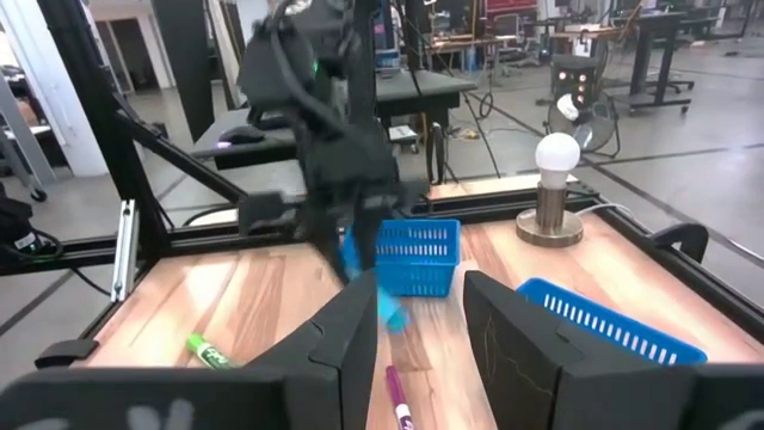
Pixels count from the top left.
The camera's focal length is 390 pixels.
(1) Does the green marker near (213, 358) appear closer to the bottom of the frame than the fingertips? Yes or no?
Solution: yes
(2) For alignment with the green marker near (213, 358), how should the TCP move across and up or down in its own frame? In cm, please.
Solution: left 18.8 centimeters, down 22.3 centimeters
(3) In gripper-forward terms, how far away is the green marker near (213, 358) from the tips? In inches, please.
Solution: 8.9 inches
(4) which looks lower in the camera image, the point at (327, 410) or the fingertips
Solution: the point at (327, 410)
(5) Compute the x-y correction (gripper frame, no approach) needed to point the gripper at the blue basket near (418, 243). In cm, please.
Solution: right 3.7 centimeters, down 16.9 centimeters
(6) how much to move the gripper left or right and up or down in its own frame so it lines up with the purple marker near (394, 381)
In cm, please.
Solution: left 0.1 centimeters, down 21.8 centimeters
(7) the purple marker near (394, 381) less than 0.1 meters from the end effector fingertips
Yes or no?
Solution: no
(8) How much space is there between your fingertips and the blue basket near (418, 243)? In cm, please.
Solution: 43.5 centimeters
